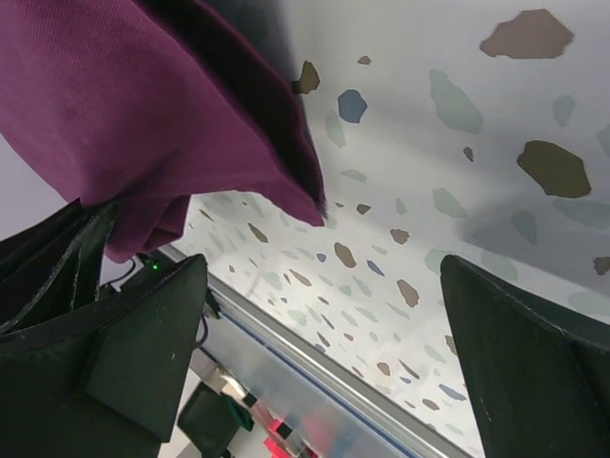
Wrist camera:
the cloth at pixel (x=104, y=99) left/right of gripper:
Left.
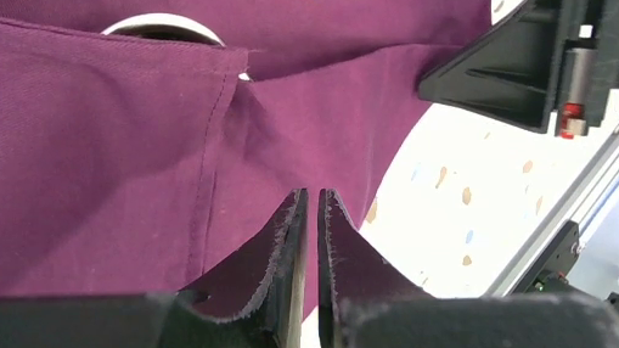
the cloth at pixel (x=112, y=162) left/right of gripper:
Left.
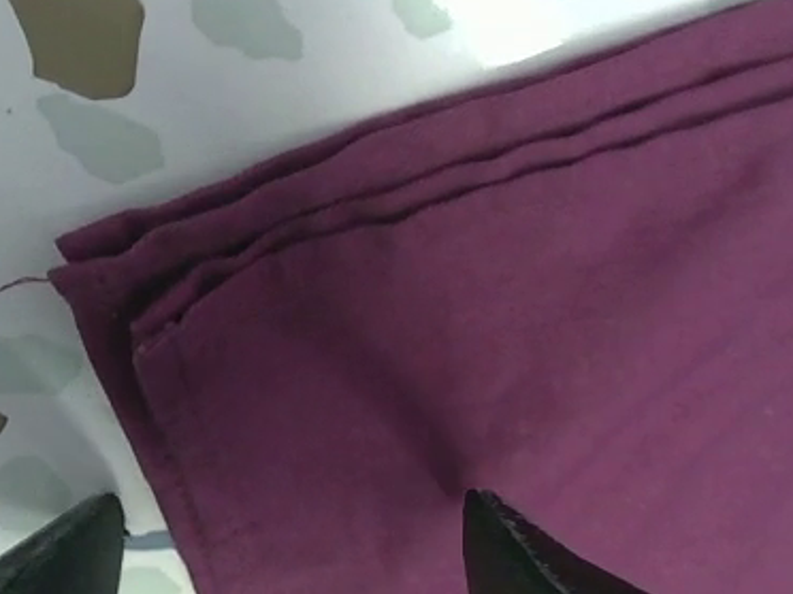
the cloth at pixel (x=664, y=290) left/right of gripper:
Right.
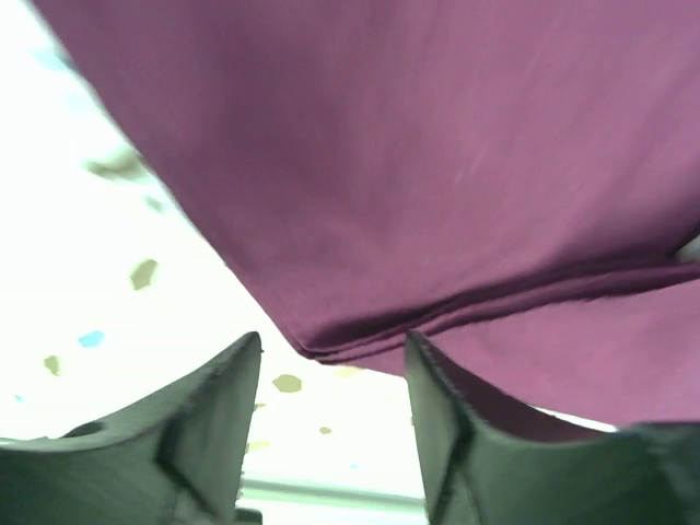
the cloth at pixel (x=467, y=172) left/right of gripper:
Right.
